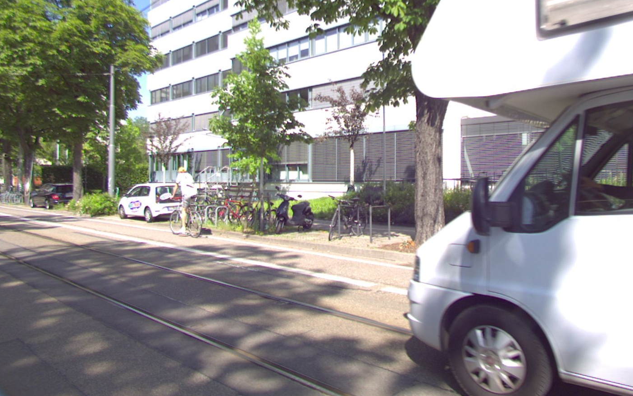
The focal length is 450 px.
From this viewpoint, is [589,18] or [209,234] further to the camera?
[209,234]

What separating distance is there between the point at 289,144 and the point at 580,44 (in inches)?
456

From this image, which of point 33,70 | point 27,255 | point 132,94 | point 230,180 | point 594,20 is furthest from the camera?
point 230,180

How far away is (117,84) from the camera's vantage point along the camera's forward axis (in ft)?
75.4

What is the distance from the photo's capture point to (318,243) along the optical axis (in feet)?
37.0

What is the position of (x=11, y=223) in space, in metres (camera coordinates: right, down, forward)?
(-11.30, 0.88, 17.40)

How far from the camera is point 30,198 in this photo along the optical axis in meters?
28.4

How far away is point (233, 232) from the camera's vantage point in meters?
13.6

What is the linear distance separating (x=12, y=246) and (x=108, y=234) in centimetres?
314

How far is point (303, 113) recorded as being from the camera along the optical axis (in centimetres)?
1388

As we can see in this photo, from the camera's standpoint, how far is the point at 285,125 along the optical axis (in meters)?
14.3

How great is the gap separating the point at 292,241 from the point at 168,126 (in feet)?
90.4

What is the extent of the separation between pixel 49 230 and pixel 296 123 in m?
8.52

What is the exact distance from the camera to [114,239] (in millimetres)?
12614

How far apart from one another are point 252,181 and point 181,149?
14287 millimetres

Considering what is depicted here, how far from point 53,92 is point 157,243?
1583 cm

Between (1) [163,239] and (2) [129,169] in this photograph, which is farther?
(2) [129,169]

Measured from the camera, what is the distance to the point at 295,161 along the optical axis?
28.4m

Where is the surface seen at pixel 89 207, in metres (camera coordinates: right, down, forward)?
(-10.48, 0.41, 21.42)

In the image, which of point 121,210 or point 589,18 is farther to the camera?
point 121,210

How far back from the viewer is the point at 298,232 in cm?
1361

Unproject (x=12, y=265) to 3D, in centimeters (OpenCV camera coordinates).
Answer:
(-546, 116, 847)

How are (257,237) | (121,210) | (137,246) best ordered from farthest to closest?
1. (121,210)
2. (257,237)
3. (137,246)
